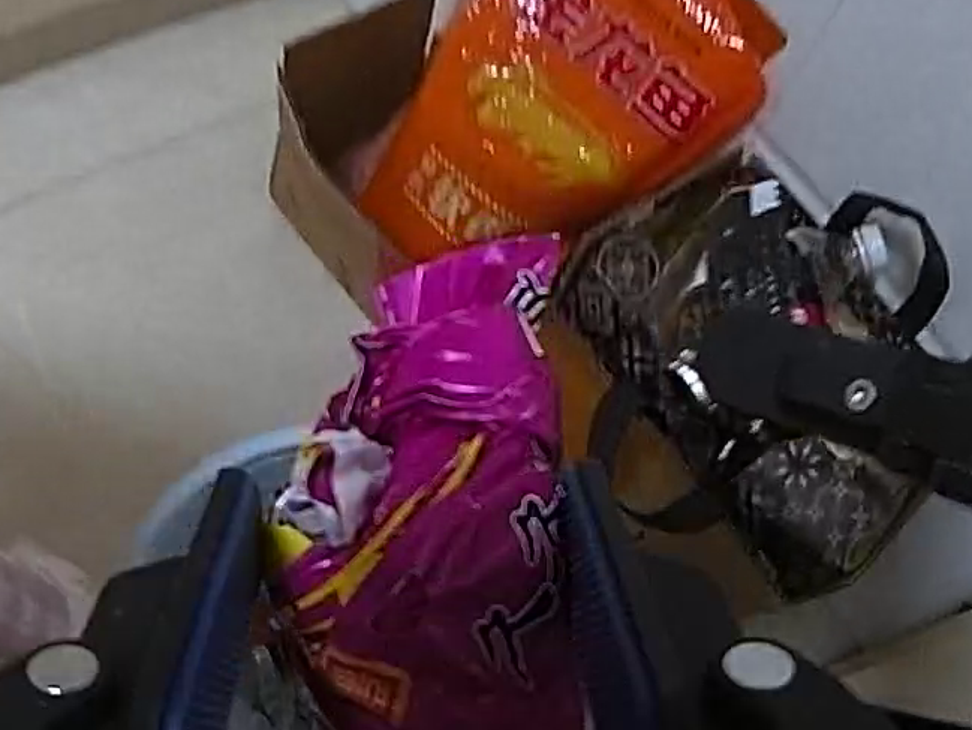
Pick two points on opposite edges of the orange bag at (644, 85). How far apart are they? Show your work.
Actual span ≈ 23.3 cm
Opposite edges: (456, 15), (746, 123)
Span in the image = √((746 − 456)² + (123 − 15)²) = 309 px
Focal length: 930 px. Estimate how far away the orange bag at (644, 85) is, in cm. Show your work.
Distance = focal length × actual span / span in the image = 930 × 23.3 / 309 = 70.1 cm
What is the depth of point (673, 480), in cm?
53.9
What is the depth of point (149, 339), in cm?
80.7
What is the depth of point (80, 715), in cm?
7.0
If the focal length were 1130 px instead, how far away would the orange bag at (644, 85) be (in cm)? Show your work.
Distance = focal length × actual span / span in the image = 1130 × 23.3 / 309 = 85.2 cm
